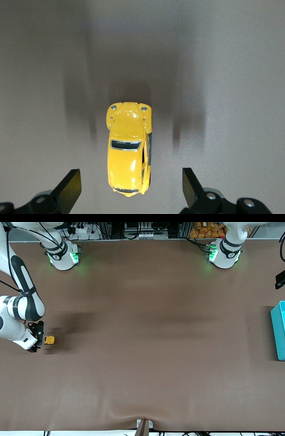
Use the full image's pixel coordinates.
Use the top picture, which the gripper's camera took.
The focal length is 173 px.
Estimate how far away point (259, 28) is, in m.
0.15
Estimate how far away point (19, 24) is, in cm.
17.8
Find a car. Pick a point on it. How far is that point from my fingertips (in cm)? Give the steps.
Where the fingertips would meet: pixel (132, 170), depth ≈ 16.4 cm
Car: pixel (128, 147), depth ≈ 14.2 cm
Ahead = object depth - fingertip depth = 14.2 - 16.4 = -2.2 cm
Right of the fingertips ≈ -0.2 cm
Down from the fingertips ≈ -2.7 cm
Straight-line distance = √(ahead² + right² + down²) = √((-2.2)² + (-0.2)² + (-2.7)²) = 3.5 cm
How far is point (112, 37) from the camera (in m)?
0.17
